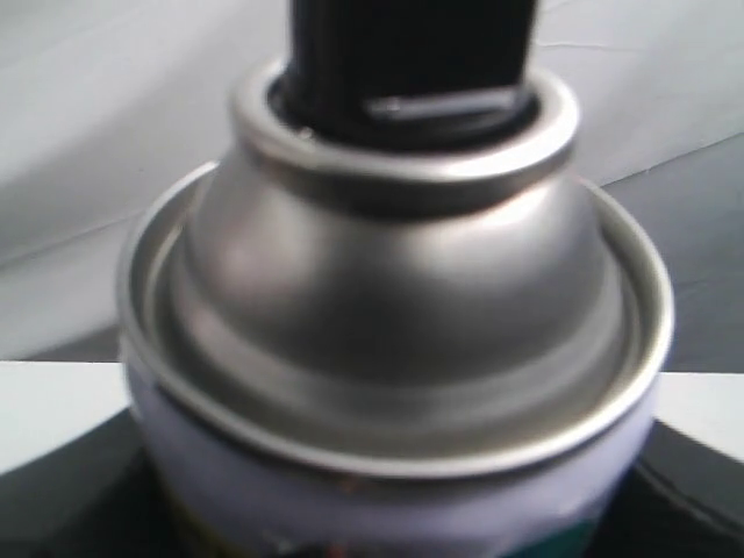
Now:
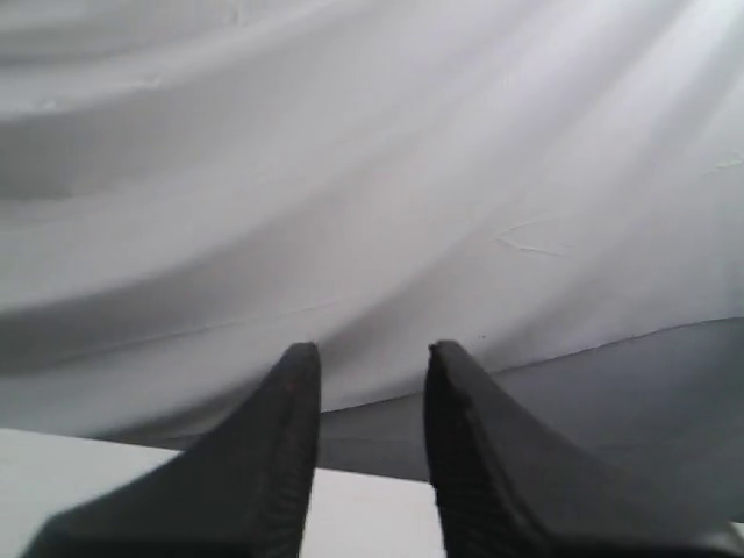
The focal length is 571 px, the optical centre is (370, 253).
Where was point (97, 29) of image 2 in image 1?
out of view
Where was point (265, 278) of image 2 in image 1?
[216, 133]
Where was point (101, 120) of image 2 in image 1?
out of view
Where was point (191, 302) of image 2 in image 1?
[134, 176]
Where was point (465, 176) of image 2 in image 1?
out of view
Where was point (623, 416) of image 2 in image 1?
[690, 245]
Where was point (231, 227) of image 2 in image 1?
[153, 69]
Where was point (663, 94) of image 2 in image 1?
out of view
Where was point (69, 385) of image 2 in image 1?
[30, 288]
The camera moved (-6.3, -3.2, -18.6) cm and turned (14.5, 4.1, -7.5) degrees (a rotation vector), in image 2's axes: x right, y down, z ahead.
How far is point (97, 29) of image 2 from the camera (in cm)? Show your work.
Same point in image 1: out of view, so can't triangulate
Depth ≈ 75.0 cm
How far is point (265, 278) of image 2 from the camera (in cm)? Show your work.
Same point in image 1: (216, 133)
Lens distortion: small
With the camera's turn undone = (216, 133) rotated by (-14.5, -4.1, 7.5) degrees = (183, 256)
Shift in x = 183 - 265 = -82 px
Pixels from centre = 183 - 370 = -187 px
Depth = (focal length * move right - pixels from centre * move ahead) / shift = (571 * (-6.3) - (-187) * (-18.6)) / (-82) = (-3597.3 - 3478.2) / (-82) = -7075.5 / (-82) = 86.3 cm
